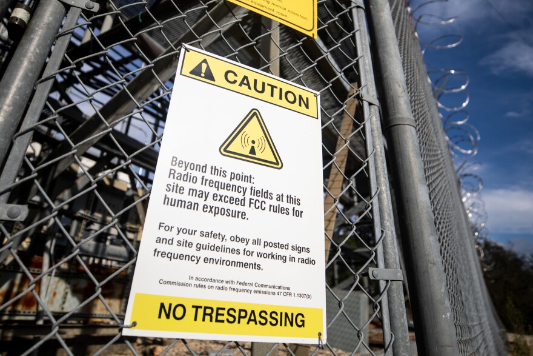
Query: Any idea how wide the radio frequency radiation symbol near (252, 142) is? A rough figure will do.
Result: approx. 105 mm
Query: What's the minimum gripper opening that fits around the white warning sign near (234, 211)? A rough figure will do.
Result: approx. 277 mm
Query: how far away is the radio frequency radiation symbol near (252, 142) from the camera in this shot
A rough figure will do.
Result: approx. 629 mm
